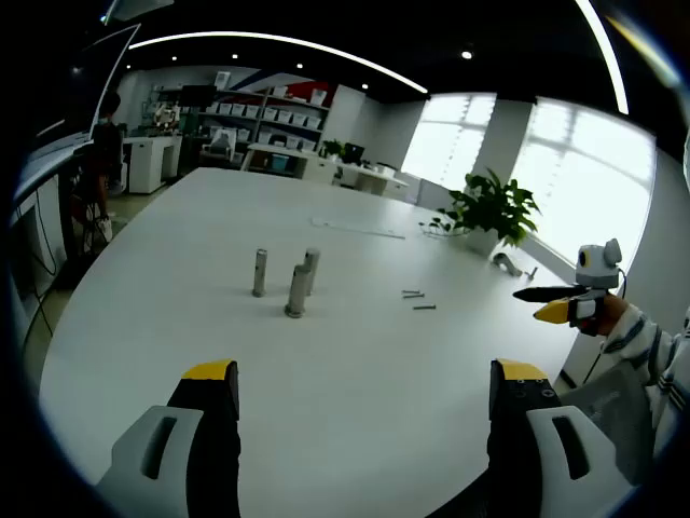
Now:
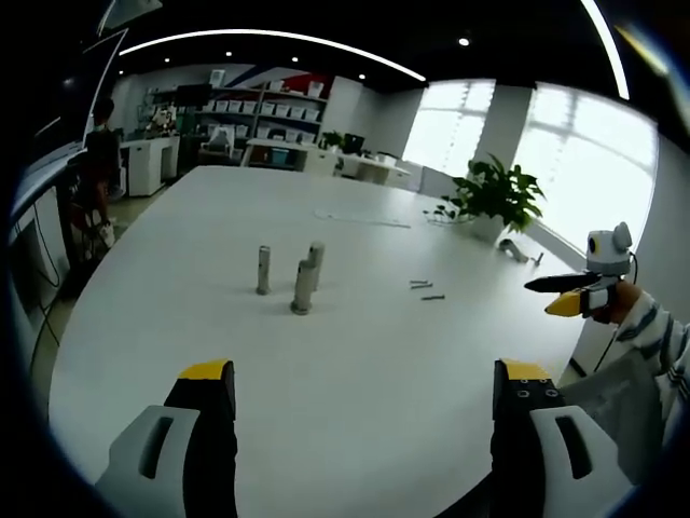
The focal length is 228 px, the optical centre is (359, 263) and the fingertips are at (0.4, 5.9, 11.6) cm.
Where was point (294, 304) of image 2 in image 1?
[288, 308]
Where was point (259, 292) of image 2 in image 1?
[254, 295]
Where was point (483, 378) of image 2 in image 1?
[475, 384]
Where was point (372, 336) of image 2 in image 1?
[364, 341]
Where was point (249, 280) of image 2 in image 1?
[245, 282]
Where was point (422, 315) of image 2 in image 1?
[414, 324]
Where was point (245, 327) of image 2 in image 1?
[240, 327]
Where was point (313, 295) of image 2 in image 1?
[307, 299]
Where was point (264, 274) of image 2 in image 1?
[260, 277]
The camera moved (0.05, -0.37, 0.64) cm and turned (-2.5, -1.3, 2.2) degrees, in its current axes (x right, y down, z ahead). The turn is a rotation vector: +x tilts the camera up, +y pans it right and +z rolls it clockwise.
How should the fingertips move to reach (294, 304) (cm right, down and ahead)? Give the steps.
Same point in image 1: (288, 308)
Lens distortion: small
With the camera's turn undone = (288, 308) rotated by (2.5, 1.3, -2.2) degrees = (296, 300)
Shift in y = 300 - 304 = -4 px, too small to triangulate
Depth ~ 26.2 cm
Right of the camera ~ -7.7 cm
Down from the camera ~ 5.0 cm
From the fingertips = (right, down, depth) - fingertips = (-7.7, 5.0, 26.2) - (0.4, 5.9, 11.6) = (-8.1, -0.9, 14.6) cm
Is that point where the fingertips would close? no
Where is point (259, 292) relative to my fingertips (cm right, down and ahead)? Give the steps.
Same point in image 1: (254, 295)
Lens distortion: small
With the camera's turn undone = (254, 295) rotated by (2.5, 1.3, -2.2) degrees = (262, 288)
Shift in y = 288 - 292 = -4 px, too small to triangulate
Depth ~ 27.2 cm
Right of the camera ~ -12.9 cm
Down from the camera ~ 3.8 cm
From the fingertips = (right, down, depth) - fingertips = (-12.9, 3.8, 27.2) - (0.4, 5.9, 11.6) = (-13.3, -2.1, 15.6) cm
Is that point where the fingertips would close? no
